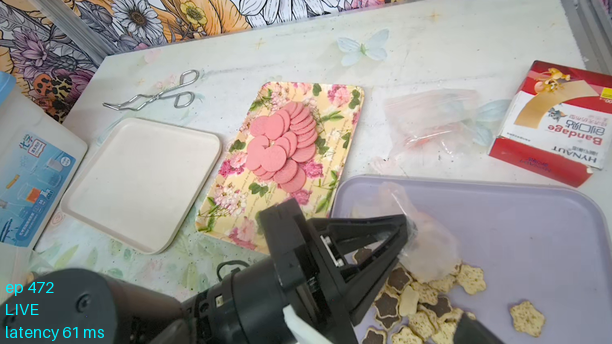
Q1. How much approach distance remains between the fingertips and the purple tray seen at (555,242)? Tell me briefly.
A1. 18.6 cm more.

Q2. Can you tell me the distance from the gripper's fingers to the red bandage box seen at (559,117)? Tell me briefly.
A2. Around 39.1 cm to the red bandage box seen at (559,117).

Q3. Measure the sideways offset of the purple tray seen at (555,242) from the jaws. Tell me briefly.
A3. 25.9 cm right, approximately.

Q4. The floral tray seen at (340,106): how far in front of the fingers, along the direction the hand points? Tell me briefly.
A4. 41.3 cm.

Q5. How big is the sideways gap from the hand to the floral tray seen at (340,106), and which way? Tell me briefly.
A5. Best guess: 2.1 cm right.

